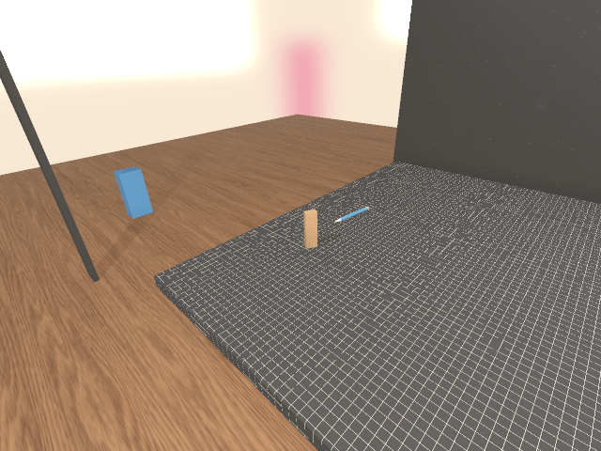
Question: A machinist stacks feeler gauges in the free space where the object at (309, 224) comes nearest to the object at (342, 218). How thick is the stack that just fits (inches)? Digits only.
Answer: 3.8

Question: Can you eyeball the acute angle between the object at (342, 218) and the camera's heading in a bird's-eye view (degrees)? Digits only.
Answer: 53

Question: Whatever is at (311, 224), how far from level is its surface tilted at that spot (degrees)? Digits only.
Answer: 90

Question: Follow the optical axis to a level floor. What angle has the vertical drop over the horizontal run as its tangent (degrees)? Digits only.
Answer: 29

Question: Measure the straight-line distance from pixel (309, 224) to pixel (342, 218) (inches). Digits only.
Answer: 5.8

